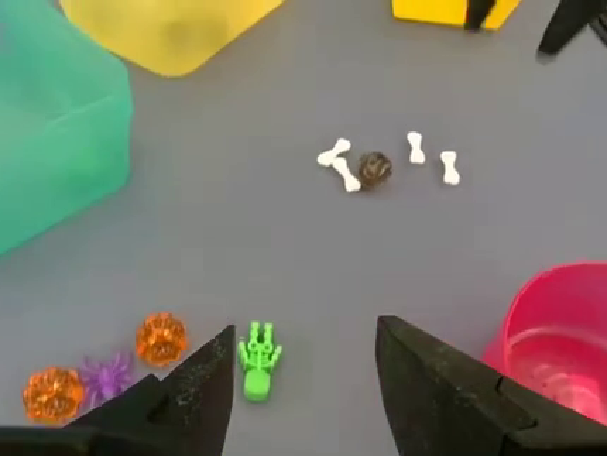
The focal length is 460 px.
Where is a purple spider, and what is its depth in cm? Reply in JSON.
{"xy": [105, 376], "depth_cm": 19.9}
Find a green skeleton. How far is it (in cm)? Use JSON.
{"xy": [259, 357], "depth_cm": 20.3}
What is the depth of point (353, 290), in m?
0.24
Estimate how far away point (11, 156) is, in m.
0.19
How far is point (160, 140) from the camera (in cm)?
28.5
